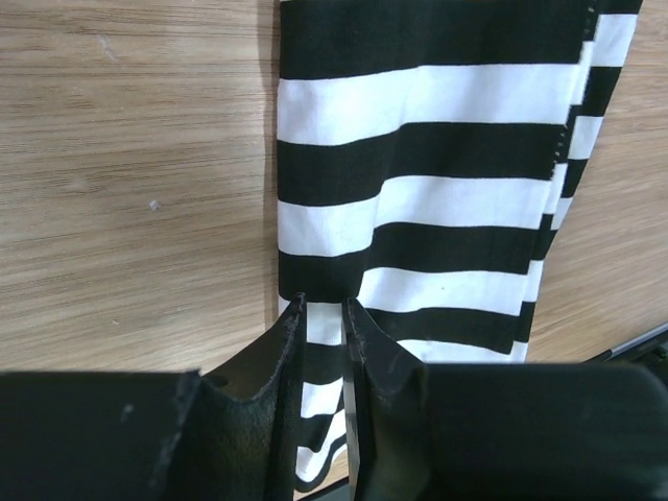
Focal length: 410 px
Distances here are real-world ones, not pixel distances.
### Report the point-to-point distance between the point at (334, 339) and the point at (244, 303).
about 3.8 cm

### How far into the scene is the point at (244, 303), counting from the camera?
about 15.7 cm

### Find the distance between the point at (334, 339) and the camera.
about 16.2 cm

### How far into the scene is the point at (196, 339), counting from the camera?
about 15.5 cm

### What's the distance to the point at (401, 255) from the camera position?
about 17.1 cm

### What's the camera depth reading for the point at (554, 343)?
about 30.8 cm

